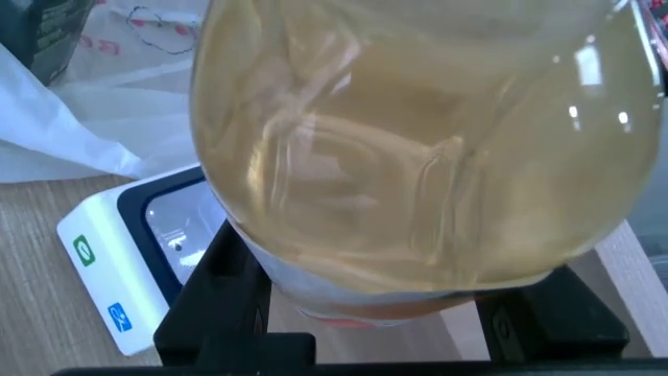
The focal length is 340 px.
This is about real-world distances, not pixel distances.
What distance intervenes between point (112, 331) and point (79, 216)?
0.249ft

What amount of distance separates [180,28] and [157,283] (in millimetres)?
275

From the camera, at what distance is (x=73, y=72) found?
0.859 feet

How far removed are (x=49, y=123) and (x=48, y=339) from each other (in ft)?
0.41

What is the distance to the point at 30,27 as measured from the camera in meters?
0.18

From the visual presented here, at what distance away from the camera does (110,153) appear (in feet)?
0.70

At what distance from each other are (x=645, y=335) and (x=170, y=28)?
53.0cm

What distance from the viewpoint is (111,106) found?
0.27m

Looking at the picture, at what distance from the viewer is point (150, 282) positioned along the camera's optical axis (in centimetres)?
19.7

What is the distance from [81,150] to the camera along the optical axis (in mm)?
203

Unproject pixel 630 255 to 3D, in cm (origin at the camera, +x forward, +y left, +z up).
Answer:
(29.1, -25.8, -6.0)

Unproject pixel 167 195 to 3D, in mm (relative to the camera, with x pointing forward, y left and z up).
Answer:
(221, 107, -6)

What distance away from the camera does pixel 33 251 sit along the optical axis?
0.20m

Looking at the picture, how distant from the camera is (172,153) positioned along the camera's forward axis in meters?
0.27

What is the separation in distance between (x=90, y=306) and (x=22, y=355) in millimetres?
37

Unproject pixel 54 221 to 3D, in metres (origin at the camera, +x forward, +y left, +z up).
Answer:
(0.216, 0.178, -0.023)

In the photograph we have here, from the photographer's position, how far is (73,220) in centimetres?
20.1

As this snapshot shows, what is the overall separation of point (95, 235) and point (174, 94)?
17.3 cm
